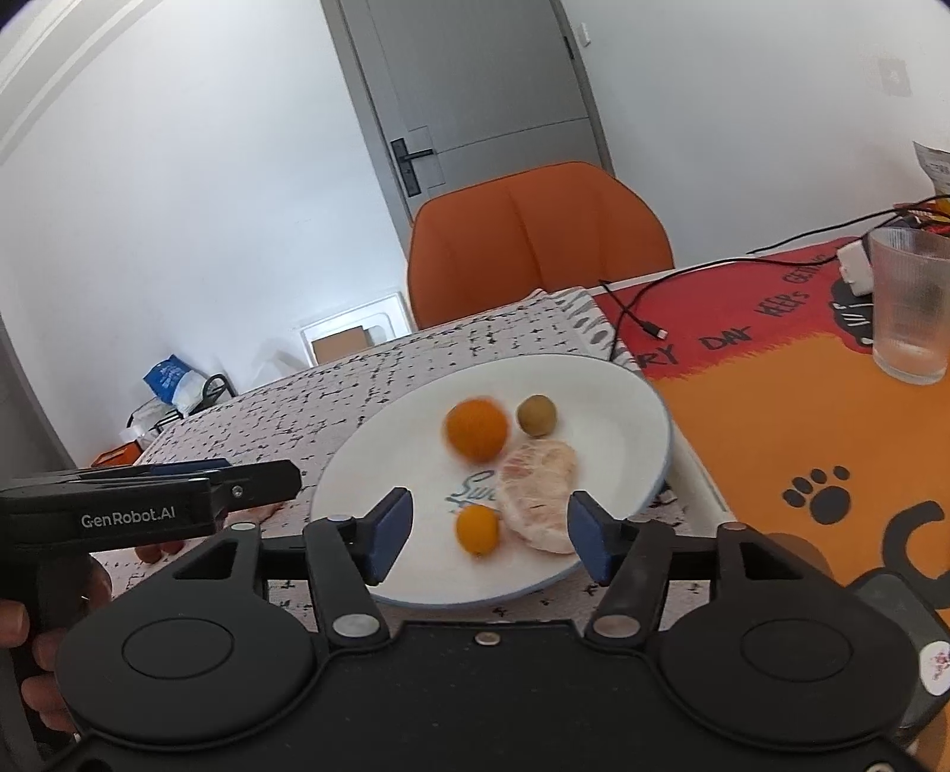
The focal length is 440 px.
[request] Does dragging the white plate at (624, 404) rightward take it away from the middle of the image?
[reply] yes
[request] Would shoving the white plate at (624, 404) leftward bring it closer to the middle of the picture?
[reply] yes
